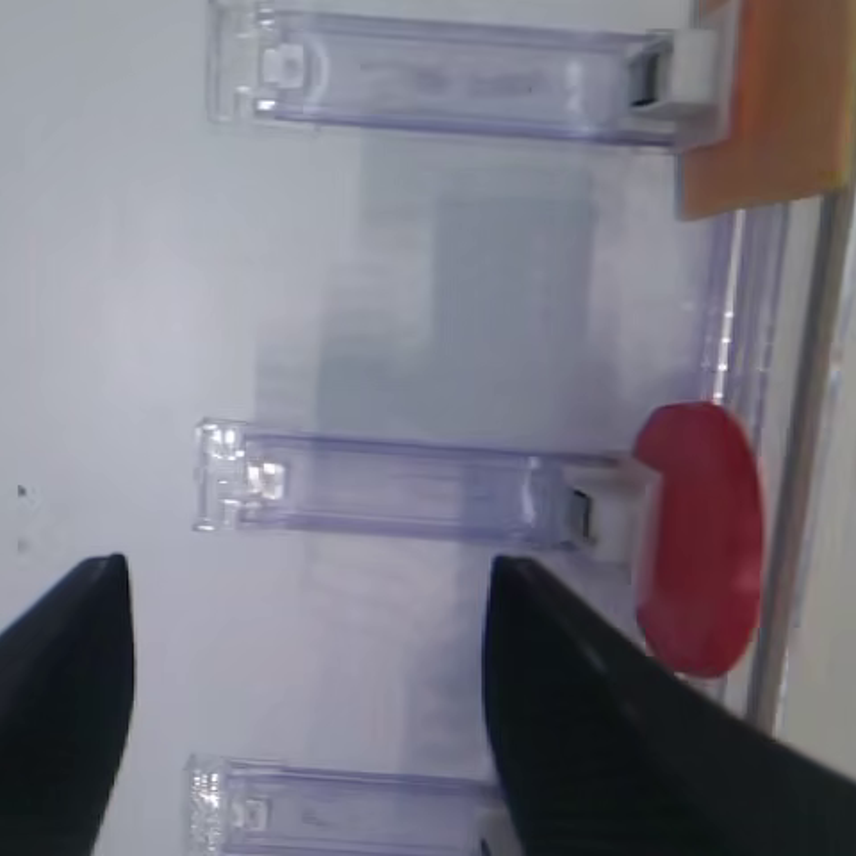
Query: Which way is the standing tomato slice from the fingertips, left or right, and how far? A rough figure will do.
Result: right 108 mm
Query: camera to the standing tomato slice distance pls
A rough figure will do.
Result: 242 mm
